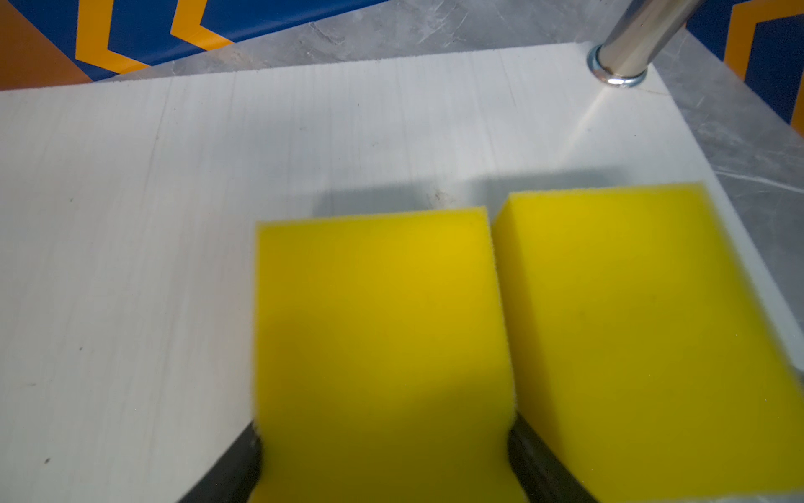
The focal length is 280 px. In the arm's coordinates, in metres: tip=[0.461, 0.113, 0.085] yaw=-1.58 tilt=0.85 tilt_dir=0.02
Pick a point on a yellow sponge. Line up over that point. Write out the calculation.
Yellow sponge: at (382, 326)
Spot straight below the gripper: (389, 404)
Gap right in the picture ~ 0.000 m
Gap up in the picture ~ 0.021 m
Picture right, in the arm's axes = (cos(yaw), sin(yaw)) = (cos(-1.58), sin(-1.58)) = (-0.009, -1.000)
Picture up, in the arm's axes = (-sin(yaw), cos(yaw)) = (1.000, -0.009)
Move = gap right * picture right + gap up * picture up = 0.000 * (-0.009, -1.000) + 0.021 * (1.000, -0.009) = (0.021, 0.000) m
New position = tip + move = (0.461, 0.113) + (0.021, 0.000) = (0.482, 0.113) m
Distance to move = sqrt(0.021**2 + 0.000**2) = 0.021 m
Lined up before the move (within 0.02 m)? 0.021 >= 0.02, so no
